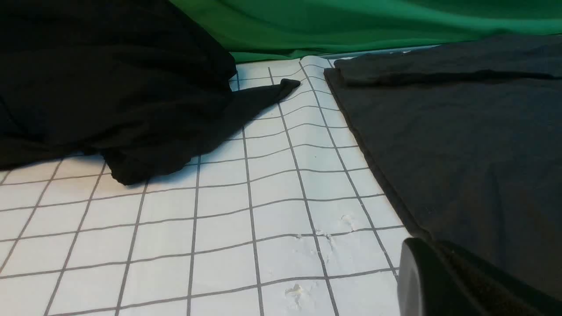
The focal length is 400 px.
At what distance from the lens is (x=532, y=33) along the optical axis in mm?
638

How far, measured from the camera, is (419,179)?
0.355 metres

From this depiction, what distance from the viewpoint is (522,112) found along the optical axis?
1.432 ft

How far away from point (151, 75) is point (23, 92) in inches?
4.67

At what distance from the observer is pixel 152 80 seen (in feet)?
1.249

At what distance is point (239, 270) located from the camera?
28.5 cm

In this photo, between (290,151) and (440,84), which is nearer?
(290,151)

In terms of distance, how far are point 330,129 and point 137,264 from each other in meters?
0.230

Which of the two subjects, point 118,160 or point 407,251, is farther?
point 118,160

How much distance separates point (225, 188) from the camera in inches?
14.23

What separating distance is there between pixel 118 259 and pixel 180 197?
76 mm

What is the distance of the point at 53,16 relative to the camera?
0.402 meters

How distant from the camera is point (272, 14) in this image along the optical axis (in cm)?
58.7

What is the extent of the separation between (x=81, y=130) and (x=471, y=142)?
1.216 ft

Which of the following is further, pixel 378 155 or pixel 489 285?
pixel 378 155

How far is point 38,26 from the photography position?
40.2cm

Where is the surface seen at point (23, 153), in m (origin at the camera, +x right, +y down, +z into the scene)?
(-0.262, -0.009, 0.403)

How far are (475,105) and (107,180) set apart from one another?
0.401 m

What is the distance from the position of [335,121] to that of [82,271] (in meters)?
0.283

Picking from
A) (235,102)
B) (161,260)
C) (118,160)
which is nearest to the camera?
(161,260)

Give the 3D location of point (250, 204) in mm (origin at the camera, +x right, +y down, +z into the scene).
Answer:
(-27, 36, 342)

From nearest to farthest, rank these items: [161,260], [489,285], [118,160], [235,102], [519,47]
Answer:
1. [489,285]
2. [161,260]
3. [118,160]
4. [235,102]
5. [519,47]

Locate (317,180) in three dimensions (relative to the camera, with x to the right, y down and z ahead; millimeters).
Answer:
(32, 16, 363)
